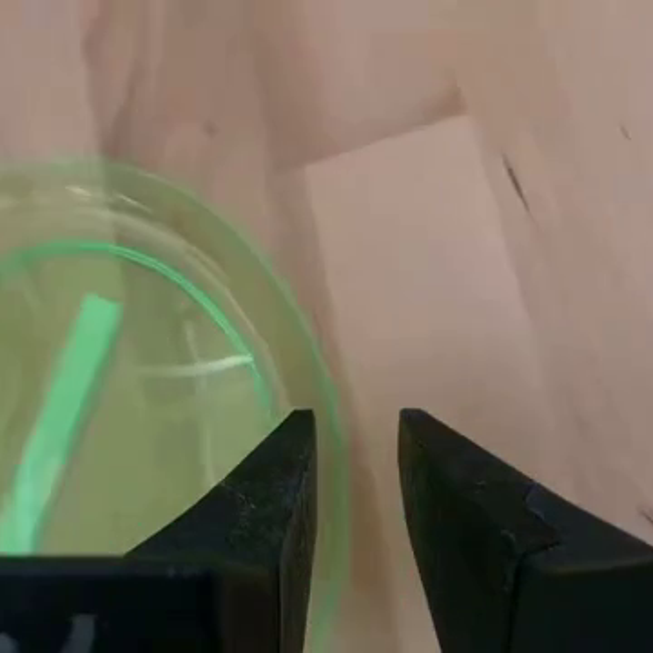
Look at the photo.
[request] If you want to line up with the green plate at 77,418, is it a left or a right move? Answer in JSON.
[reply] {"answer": "left"}
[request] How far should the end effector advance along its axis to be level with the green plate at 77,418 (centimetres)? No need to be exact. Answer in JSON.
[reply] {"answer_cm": 4}
